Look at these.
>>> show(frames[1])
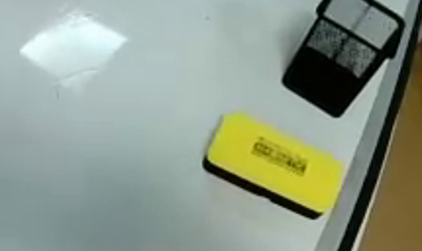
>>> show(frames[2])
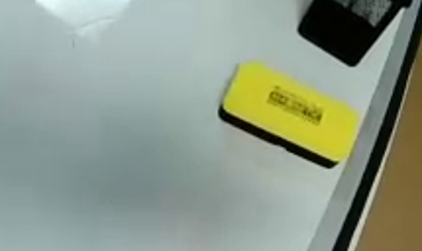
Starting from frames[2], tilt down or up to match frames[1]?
up
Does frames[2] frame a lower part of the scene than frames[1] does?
yes
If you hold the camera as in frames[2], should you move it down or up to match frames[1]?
up
